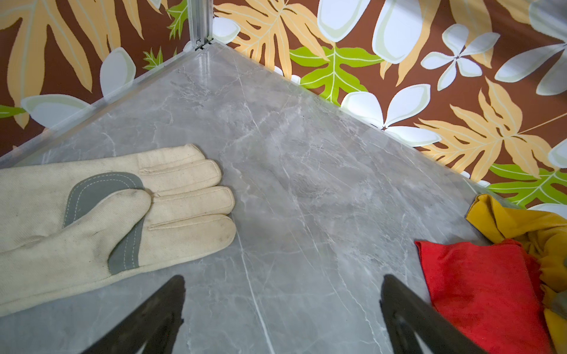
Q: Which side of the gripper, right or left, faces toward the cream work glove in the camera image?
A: left
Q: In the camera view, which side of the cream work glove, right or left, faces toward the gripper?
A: right
